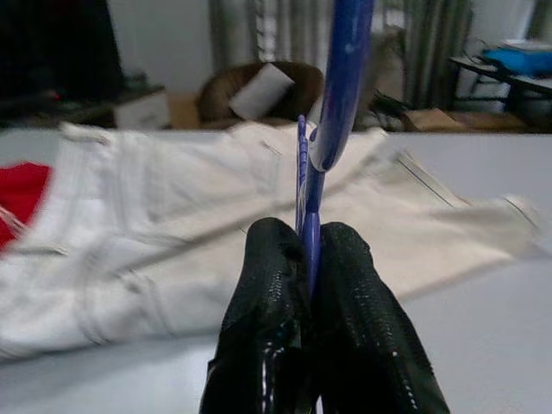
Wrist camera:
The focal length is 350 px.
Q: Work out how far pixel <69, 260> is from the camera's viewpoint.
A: 284 mm
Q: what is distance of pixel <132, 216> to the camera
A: 352 mm
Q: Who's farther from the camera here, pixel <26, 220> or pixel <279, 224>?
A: pixel <26, 220>
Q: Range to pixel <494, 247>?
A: 323 mm
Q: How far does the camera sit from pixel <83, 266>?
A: 282 mm
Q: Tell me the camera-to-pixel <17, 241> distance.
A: 310 mm
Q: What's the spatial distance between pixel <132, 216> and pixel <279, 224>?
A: 305 mm
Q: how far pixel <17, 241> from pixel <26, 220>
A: 43 mm
